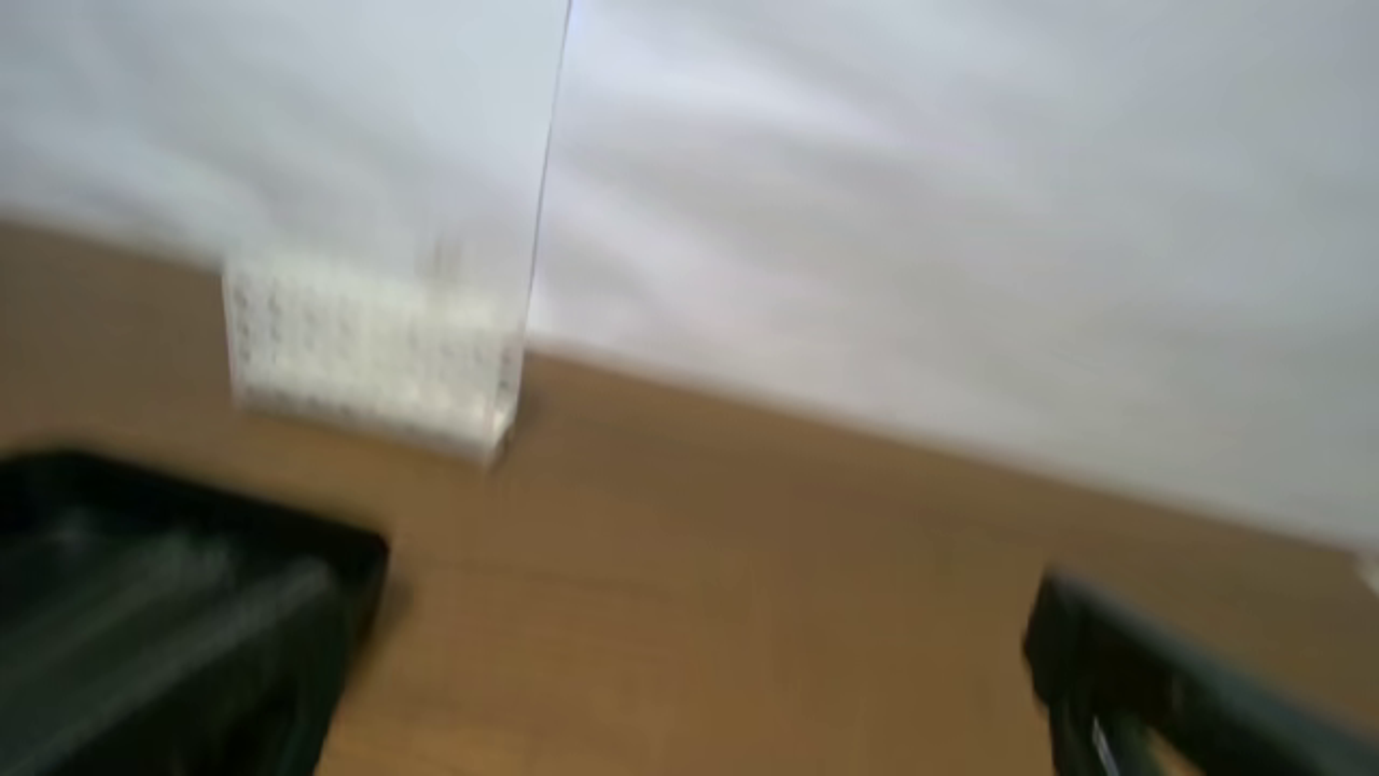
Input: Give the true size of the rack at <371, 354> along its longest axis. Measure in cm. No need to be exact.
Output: 20 cm
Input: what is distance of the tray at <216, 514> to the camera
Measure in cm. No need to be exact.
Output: 33 cm
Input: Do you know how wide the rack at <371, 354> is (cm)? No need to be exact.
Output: 11 cm
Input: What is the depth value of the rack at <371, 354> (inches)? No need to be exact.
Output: 18 in
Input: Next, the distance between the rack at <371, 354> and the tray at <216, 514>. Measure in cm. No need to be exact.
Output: 15 cm
